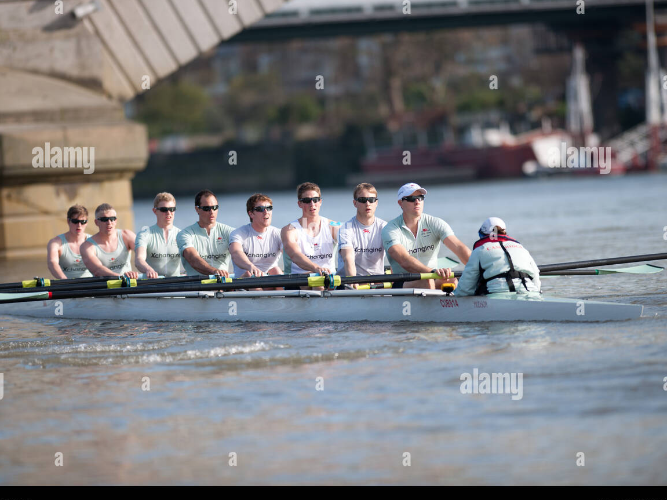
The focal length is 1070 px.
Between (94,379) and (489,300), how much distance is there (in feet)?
12.3

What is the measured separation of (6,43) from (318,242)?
34.7 feet

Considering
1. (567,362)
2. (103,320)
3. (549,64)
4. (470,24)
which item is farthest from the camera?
(549,64)

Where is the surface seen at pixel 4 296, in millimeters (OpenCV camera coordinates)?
(-3734, 532, 12060)

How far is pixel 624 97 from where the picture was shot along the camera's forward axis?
2789 inches

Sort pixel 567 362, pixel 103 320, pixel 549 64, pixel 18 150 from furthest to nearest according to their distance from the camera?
pixel 549 64 > pixel 18 150 > pixel 103 320 > pixel 567 362

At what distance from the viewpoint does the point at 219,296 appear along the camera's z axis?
38.8 feet

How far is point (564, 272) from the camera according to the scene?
12148 mm

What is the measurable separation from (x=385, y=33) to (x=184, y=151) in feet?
63.0

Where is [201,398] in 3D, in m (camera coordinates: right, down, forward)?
(-0.98, 1.11, 7.91)

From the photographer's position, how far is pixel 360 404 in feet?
24.7

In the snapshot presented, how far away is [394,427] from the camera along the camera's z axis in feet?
22.5

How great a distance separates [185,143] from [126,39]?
56731mm

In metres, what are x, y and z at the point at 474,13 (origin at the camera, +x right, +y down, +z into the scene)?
(6.67, -11.16, 50.58)

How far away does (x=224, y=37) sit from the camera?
22.2m

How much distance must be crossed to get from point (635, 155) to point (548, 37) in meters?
12.7

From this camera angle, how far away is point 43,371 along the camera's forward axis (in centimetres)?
940

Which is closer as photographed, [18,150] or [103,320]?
[103,320]

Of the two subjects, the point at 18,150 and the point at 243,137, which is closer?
the point at 18,150

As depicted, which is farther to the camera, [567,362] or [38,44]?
[38,44]

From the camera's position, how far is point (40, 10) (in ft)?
65.6

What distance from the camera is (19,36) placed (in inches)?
789

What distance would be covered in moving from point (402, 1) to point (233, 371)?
42.7 meters
